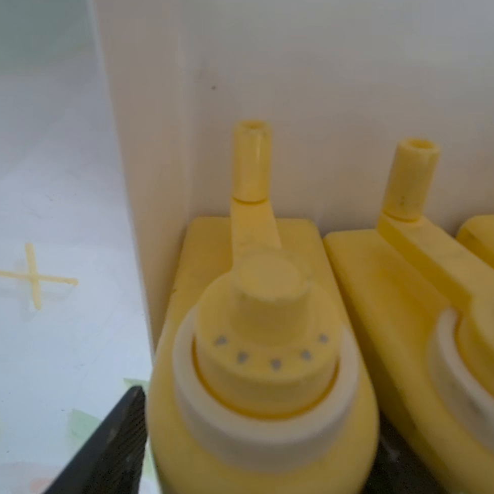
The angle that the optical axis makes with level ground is 55 degrees.
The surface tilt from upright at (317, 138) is 90 degrees.
